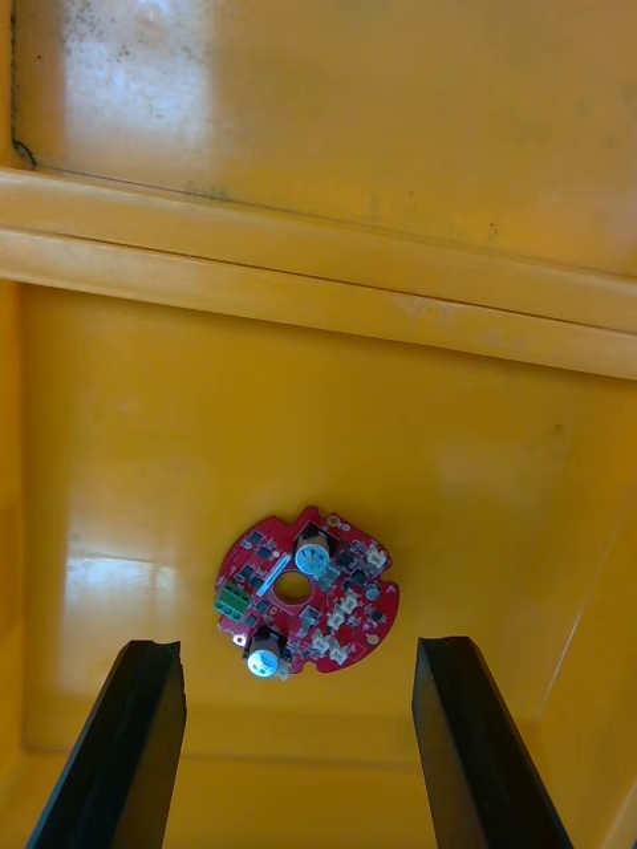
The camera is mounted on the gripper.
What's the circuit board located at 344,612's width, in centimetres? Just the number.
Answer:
9
